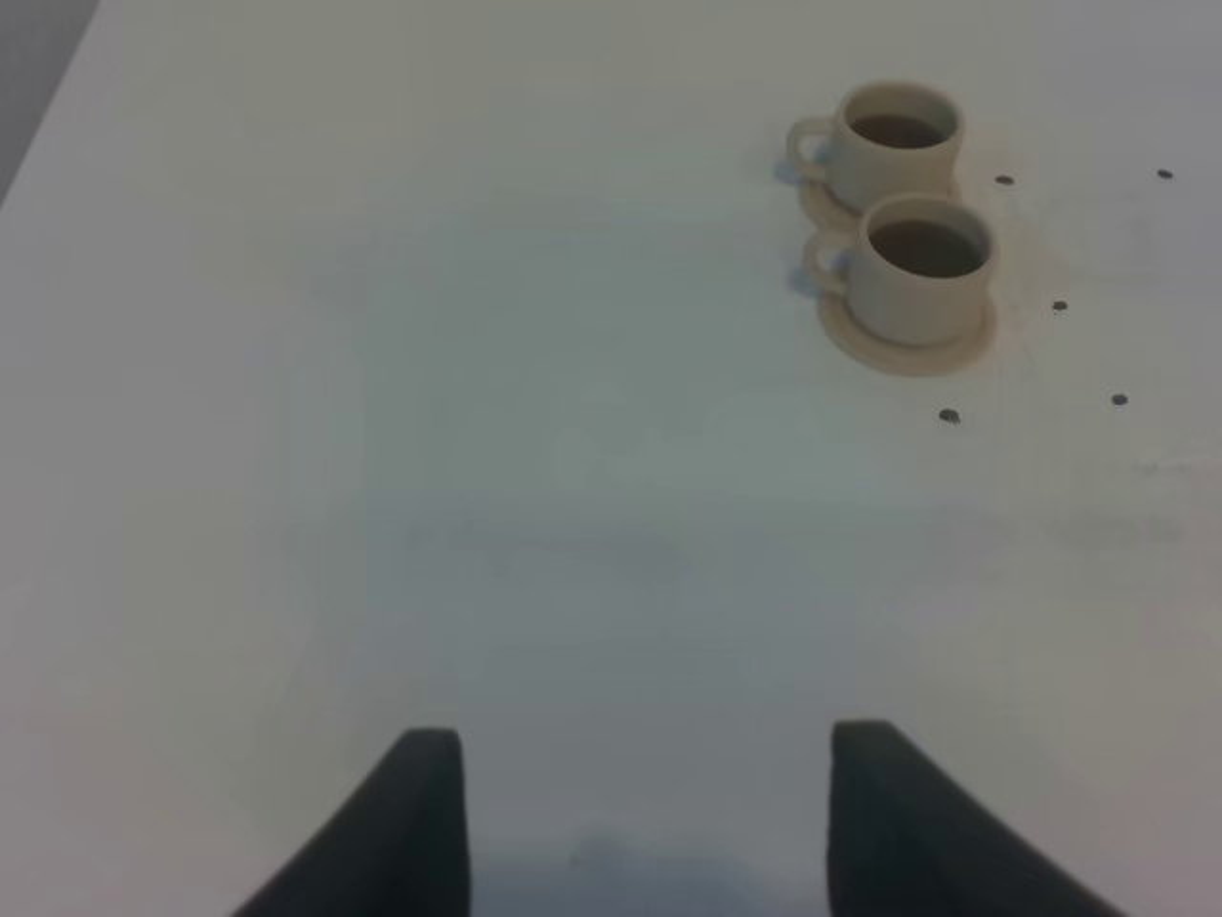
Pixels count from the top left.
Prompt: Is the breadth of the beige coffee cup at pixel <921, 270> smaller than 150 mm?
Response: Yes.

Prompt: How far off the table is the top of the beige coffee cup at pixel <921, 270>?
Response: 37 mm.

